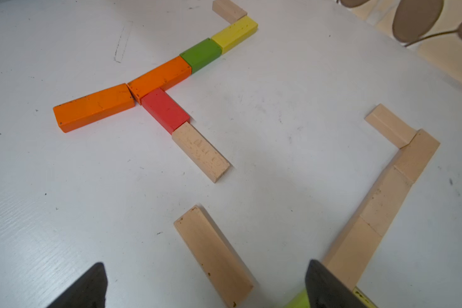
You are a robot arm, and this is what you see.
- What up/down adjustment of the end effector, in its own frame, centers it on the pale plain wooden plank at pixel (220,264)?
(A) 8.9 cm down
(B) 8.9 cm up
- (A) 8.9 cm down
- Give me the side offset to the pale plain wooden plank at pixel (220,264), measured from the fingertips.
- 1.8 cm right
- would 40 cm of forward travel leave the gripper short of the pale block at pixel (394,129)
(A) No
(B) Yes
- (A) No
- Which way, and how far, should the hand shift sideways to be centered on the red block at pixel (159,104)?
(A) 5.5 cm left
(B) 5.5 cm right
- (A) 5.5 cm left
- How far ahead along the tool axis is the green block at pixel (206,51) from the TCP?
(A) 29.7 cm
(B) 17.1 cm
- (A) 29.7 cm
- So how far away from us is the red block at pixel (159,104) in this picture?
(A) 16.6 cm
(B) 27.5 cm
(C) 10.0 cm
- (B) 27.5 cm
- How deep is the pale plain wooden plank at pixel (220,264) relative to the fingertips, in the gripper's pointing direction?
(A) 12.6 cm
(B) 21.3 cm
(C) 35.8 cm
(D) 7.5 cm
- (D) 7.5 cm
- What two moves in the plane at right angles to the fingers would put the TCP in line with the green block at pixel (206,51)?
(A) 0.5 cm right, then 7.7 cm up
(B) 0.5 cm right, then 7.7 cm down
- (A) 0.5 cm right, then 7.7 cm up
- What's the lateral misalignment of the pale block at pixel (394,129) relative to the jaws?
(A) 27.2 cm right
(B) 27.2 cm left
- (A) 27.2 cm right
